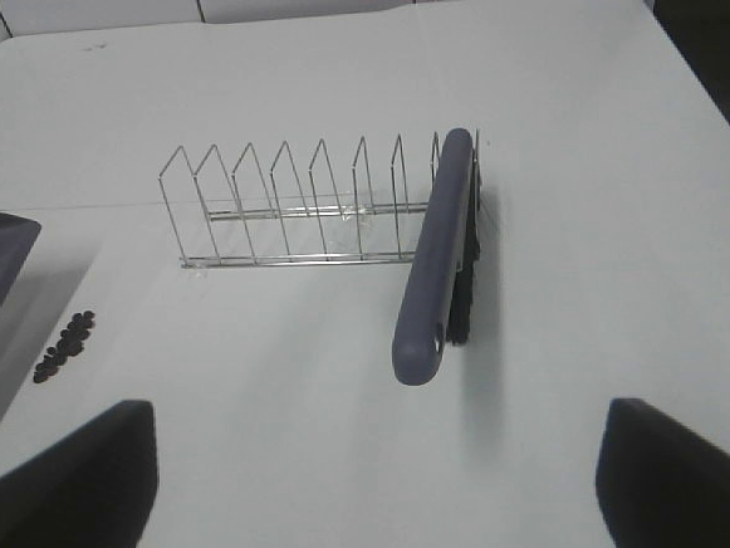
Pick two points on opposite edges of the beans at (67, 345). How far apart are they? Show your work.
Actual span ~ 8.2 cm
Endpoints: (39, 383), (93, 312)
Span in pixels = sqrt((93 - 39)**2 + (383 - 312)**2) = 89 px
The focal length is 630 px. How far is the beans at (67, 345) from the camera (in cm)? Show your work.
Distance from the camera = focal length * actual span / span in pixels = 630 * 8.2 / 89 = 58.0 cm
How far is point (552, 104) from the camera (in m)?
0.80
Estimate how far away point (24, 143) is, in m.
0.87
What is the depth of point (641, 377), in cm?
47.7
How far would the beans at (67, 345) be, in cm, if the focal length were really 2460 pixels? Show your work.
Distance from the camera = focal length * actual span / span in pixels = 2460 * 8.2 / 89 = 226.7 cm
